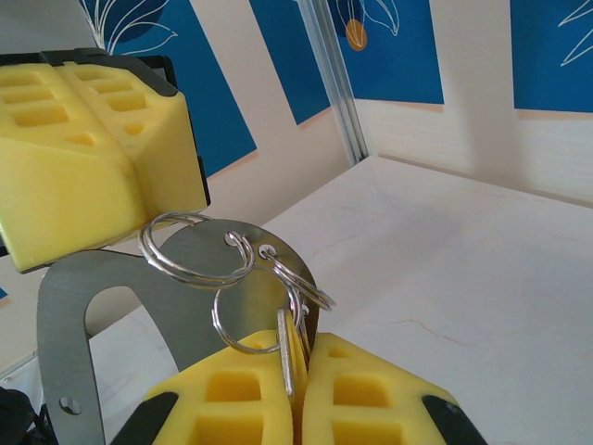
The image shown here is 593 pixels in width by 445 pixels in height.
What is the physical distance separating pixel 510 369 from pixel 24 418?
53.0 cm

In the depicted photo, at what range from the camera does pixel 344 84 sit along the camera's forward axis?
0.814 metres

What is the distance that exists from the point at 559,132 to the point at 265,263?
0.560 meters

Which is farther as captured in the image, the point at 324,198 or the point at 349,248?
the point at 324,198

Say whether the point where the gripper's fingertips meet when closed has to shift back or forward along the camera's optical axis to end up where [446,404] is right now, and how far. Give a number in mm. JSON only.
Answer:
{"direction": "back", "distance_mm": 33}

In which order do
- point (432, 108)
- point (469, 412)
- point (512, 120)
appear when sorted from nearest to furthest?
point (469, 412)
point (512, 120)
point (432, 108)

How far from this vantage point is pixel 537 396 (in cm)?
33.5

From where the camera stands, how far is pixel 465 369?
37.9 centimetres

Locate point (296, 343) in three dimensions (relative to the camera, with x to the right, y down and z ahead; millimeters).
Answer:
(0, 24, 73)

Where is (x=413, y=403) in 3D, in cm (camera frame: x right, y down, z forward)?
(2.0, 3.1, 6.1)

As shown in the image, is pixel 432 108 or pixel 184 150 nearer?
pixel 184 150

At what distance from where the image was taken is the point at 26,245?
76 mm

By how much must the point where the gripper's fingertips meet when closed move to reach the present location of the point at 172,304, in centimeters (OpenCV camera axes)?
(-3.6, -1.0, 0.9)

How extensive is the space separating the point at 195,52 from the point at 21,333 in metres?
0.610

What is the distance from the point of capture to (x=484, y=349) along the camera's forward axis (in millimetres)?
389

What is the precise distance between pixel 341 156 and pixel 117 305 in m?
0.606

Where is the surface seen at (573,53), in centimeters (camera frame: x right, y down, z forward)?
(33.0, -20.0, 42.7)

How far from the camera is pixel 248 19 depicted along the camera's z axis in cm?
69.5

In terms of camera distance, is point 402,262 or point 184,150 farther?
point 402,262

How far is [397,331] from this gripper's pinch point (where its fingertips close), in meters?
0.387

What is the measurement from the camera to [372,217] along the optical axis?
65.7 centimetres

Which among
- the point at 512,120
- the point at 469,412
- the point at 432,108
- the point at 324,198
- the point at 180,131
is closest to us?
the point at 180,131

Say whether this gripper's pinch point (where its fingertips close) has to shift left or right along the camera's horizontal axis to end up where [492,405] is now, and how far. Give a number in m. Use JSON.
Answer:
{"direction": "right", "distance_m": 0.186}

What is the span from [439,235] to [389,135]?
1.042 feet

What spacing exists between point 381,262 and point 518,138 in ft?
0.911

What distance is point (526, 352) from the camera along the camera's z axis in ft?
1.213

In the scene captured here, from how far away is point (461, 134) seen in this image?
2.062ft
